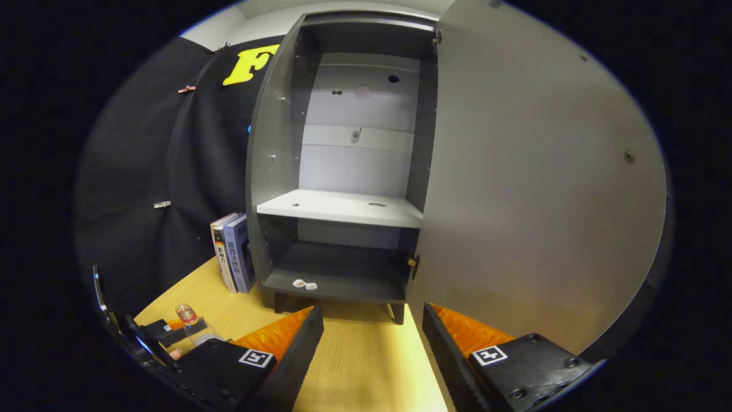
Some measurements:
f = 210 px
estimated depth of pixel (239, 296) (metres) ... 0.531
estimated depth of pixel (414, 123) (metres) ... 0.579
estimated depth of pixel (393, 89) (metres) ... 0.559
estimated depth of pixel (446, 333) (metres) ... 0.089
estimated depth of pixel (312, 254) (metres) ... 0.592
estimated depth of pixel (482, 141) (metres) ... 0.218
